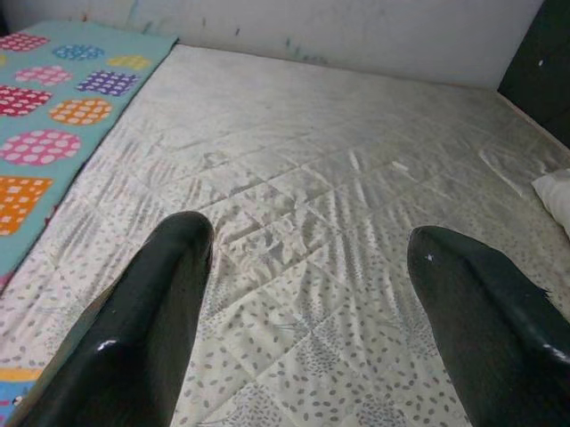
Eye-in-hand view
Prompt: Between the spot at [321, 312] and the spot at [327, 411], how far is it?
[A] 16.4 in
[B] 9.0 in
[C] 4.9 in
Response: C

Prompt: Between the spot at [8, 54] and the spot at [365, 300], how far is it?
[A] 41.2 in
[B] 28.1 in
[C] 13.1 in
[D] 19.1 in
Response: A

Prompt: Between the spot at [485, 153] and the spot at [78, 295], how far is it?
[A] 64.0 in
[B] 22.6 in
[C] 38.0 in
[D] 13.4 in
Response: C

Prompt: Estimate the distance between the camera and the spot at [78, 295].
[A] 18.0 in
[B] 8.9 in
[C] 4.5 in
Response: A

